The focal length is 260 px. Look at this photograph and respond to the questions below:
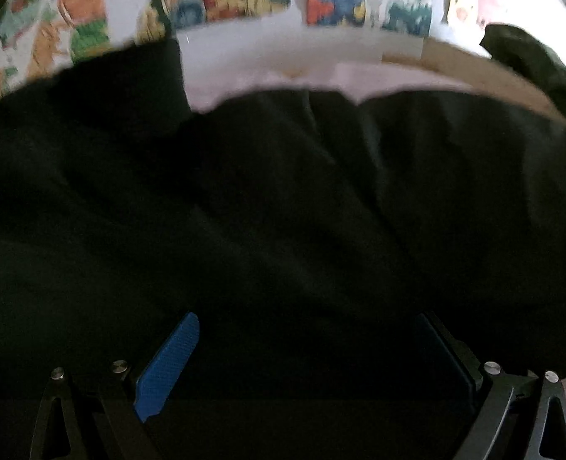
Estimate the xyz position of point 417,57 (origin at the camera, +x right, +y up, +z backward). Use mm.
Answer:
(240, 326, -343)

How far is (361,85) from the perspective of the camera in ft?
0.714

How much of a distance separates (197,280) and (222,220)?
0.032m

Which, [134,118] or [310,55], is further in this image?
[310,55]

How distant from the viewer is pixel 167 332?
92 millimetres

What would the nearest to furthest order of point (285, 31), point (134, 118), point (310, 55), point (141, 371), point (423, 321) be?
1. point (141, 371)
2. point (423, 321)
3. point (134, 118)
4. point (285, 31)
5. point (310, 55)

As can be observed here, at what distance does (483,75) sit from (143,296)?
469 millimetres

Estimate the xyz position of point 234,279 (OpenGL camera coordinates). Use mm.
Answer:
(-23, -23, -115)

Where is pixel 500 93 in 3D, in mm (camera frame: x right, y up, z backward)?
(303, 201, -223)

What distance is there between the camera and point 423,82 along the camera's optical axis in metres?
0.213

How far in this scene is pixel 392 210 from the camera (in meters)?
0.112

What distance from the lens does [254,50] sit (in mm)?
292

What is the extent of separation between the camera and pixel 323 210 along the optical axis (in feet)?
0.384

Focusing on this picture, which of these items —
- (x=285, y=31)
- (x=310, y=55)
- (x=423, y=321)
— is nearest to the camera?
(x=423, y=321)

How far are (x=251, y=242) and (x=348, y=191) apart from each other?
5.2 centimetres

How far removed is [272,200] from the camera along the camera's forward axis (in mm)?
123

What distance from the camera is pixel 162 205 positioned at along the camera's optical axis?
0.133 metres

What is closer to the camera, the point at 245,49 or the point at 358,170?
the point at 358,170

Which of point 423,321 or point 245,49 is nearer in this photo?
point 423,321

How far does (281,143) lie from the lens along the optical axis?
0.416ft

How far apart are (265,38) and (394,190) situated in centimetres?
31.1

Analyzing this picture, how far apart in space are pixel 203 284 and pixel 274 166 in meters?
0.067

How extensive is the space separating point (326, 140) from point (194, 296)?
0.104 metres
